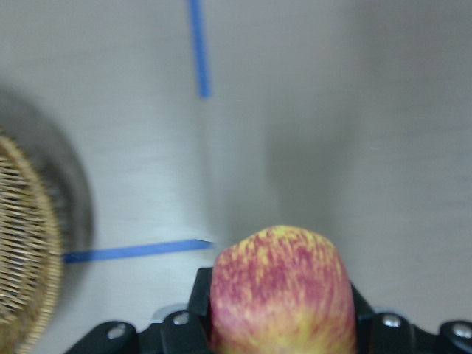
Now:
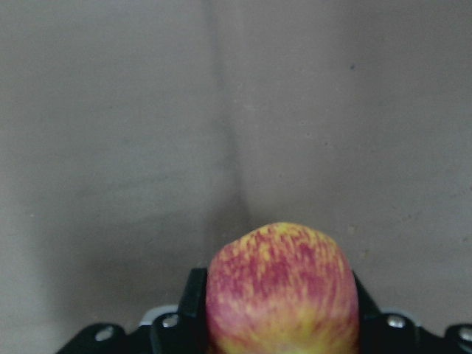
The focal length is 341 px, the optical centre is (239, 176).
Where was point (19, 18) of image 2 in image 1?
[347, 17]
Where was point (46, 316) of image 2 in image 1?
[335, 209]
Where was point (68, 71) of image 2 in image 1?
[374, 53]
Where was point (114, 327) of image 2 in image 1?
on the gripper
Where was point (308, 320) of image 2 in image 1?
moved
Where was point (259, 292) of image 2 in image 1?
moved
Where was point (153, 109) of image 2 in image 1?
[425, 80]
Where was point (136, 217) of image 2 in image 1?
[404, 148]
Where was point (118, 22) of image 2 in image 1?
[410, 23]
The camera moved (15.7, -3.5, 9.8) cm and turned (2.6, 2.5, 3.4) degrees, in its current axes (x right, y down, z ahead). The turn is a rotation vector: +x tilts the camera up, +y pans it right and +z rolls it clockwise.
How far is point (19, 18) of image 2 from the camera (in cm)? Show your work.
In image 1: (347, 17)
Lens distortion: small
Without the rotation = (347, 17) rotated by (-2.6, -2.5, -3.4) degrees = (320, 32)
Shift in x = 320 - 19 = 301 px
Pixels from centre = 320 - 239 = 81 px
Depth = (focal length × move right - pixels from centre × move ahead) / shift = (341 × 15.7 - 81 × 9.8) / 301 = (5353.7 - 793.8) / 301 = 4559.9 / 301 = 15.1 cm
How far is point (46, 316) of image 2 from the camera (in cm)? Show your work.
In image 1: (335, 209)
Lens distortion: small
Without the rotation = (335, 209) rotated by (-2.6, -2.5, -3.4) degrees = (322, 219)
Shift in x = 322 - 46 = 276 px
Pixels from centre = 322 - 239 = 83 px
Depth = (focal length × move right - pixels from centre × move ahead) / shift = (341 × 15.7 - 83 × 9.8) / 276 = (5353.7 - 813.4) / 276 = 4540.3 / 276 = 16.5 cm
